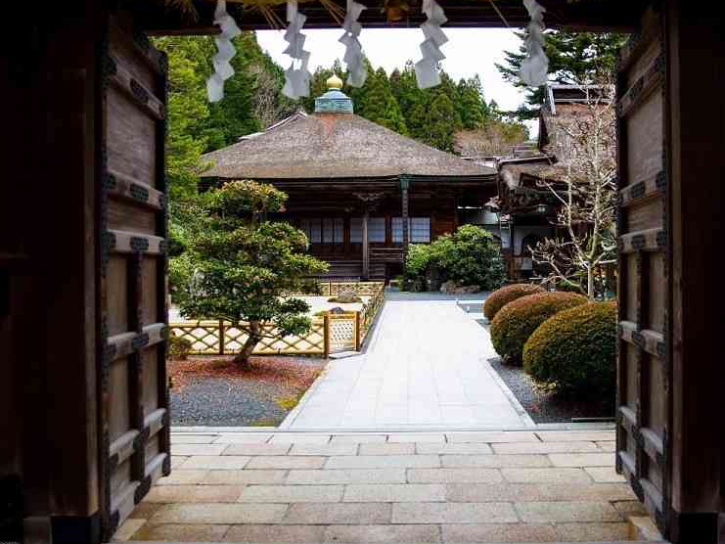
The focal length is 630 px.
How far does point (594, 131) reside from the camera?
478 inches

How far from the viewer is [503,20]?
3488mm

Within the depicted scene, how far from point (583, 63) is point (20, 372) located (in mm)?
26535

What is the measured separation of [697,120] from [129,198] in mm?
2957

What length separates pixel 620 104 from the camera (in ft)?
13.2

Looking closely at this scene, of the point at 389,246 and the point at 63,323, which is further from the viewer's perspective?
the point at 389,246

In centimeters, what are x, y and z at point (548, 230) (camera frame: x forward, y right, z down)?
(2437, 722, -161)

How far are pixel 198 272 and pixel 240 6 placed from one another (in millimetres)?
6844

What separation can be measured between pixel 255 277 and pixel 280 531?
6.20 meters

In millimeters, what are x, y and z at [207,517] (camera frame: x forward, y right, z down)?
(3630, -873, 1388)

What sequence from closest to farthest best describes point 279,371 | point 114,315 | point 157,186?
point 114,315, point 157,186, point 279,371

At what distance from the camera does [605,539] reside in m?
3.23

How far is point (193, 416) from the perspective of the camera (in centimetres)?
732

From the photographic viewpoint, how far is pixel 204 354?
11.0m

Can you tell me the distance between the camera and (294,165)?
25.4 m

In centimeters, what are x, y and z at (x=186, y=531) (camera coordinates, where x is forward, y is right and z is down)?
(344, -94, 139)

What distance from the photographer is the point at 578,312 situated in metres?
6.74

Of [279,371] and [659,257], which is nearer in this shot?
[659,257]

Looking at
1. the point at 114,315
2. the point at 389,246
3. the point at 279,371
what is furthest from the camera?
the point at 389,246

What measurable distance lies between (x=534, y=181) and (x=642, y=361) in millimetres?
17446

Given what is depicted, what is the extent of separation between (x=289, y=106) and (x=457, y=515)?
41799mm

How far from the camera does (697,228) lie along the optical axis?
2974mm
